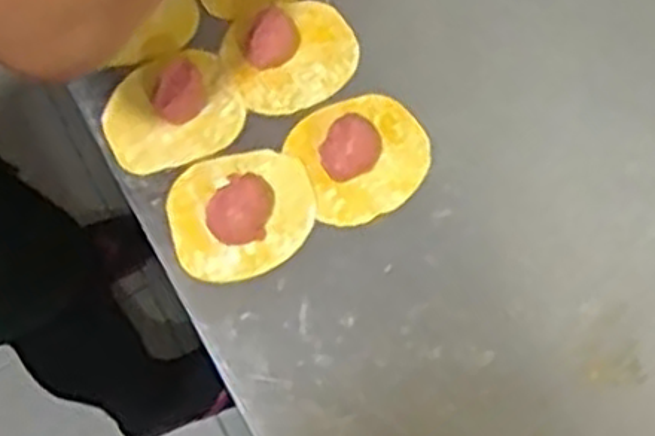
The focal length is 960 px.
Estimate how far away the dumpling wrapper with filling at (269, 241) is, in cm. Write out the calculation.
Opposite edges: (165, 214), (316, 214)
Physical size ≈ 8.9 cm
Apparent size = 316 − 165 = 151 px
Depth = focal length × physical size / apparent size = 960 × 8.9 / 151 = 56.6 cm
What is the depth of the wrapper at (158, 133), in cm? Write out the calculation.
Opposite edges: (105, 139), (234, 88)
Physical size ≈ 8.7 cm
Apparent size = √((234 − 105)² + (139 − 88)²) = 139 px
Depth = focal length × physical size / apparent size = 960 × 8.7 / 139 = 60.1 cm
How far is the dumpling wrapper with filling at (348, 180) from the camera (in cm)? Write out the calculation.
Opposite edges: (312, 188), (426, 130)
Physical size ≈ 7.8 cm
Apparent size = √((426 − 312)² + (188 − 130)²) = 128 px
Depth = focal length × physical size / apparent size = 960 × 7.8 / 128 = 58.5 cm
